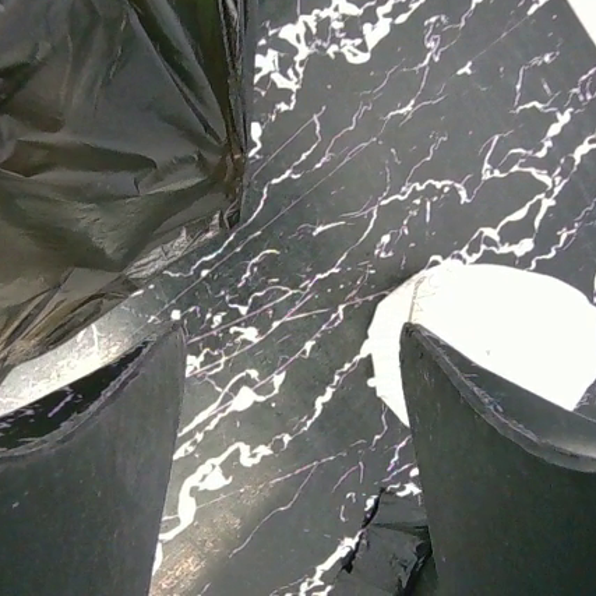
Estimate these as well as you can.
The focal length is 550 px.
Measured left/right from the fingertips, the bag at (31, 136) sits 60 mm left.
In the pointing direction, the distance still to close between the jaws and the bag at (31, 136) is 22 mm.
